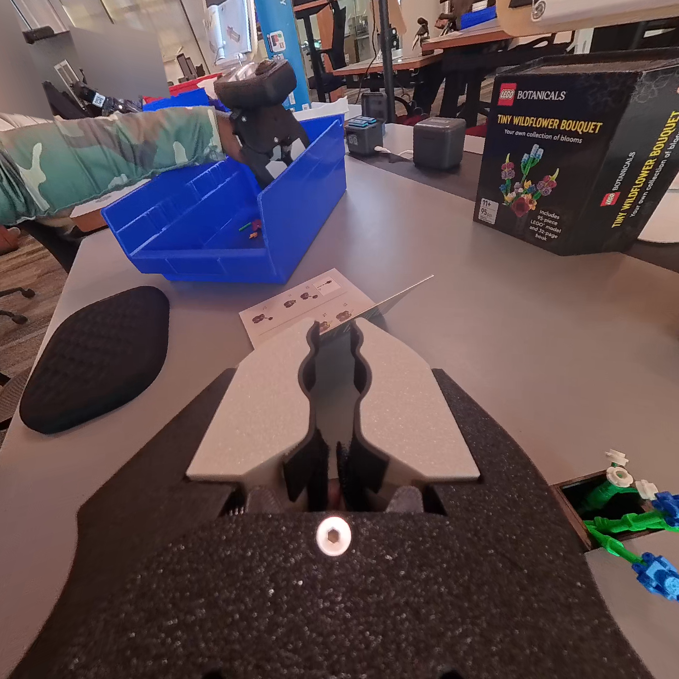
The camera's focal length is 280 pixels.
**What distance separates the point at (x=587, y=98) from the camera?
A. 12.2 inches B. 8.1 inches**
B

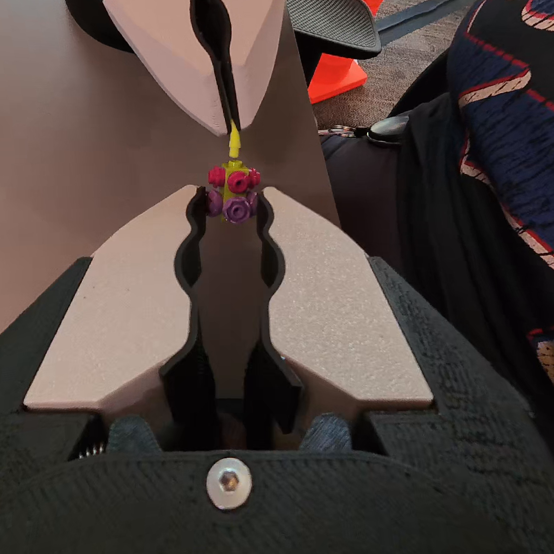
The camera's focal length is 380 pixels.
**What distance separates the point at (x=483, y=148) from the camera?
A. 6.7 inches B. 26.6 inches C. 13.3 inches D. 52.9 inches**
A

